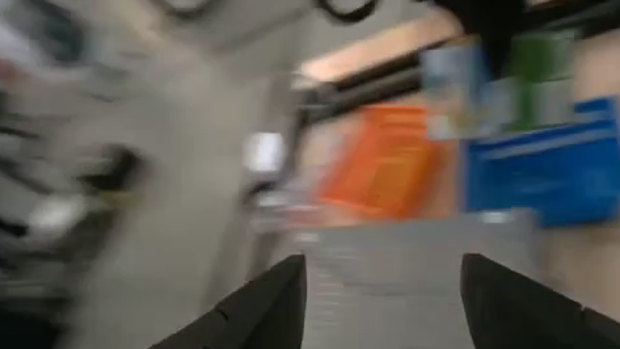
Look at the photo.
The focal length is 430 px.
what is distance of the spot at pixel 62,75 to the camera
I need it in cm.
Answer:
Approximately 518.0 centimeters.
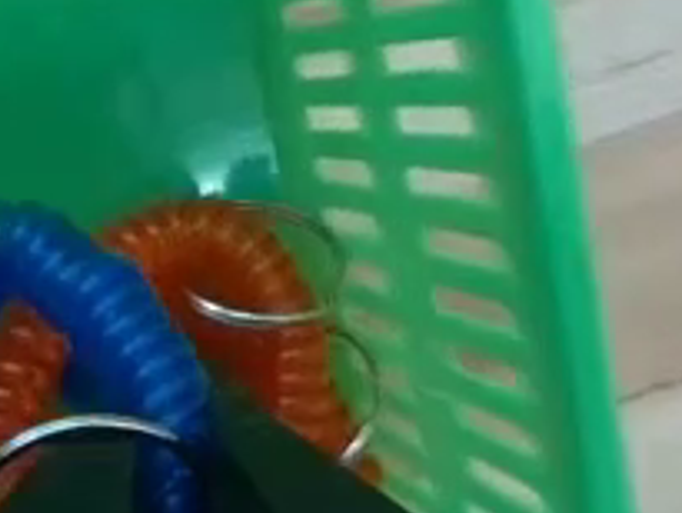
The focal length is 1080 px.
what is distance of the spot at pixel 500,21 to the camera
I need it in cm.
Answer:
Approximately 10.6 centimeters.
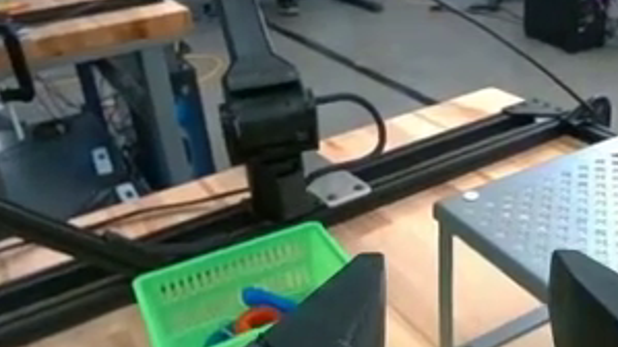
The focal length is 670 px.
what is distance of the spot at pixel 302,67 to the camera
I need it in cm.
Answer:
Approximately 357.8 centimeters.
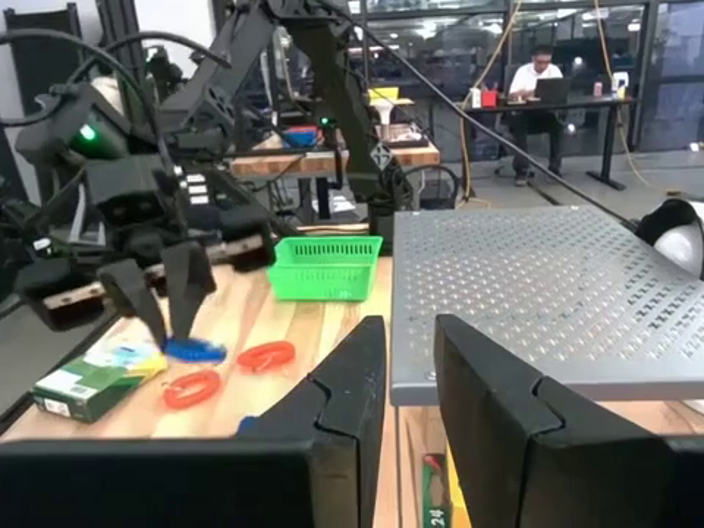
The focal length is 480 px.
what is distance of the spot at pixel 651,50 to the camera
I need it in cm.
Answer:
Approximately 388.3 centimeters.
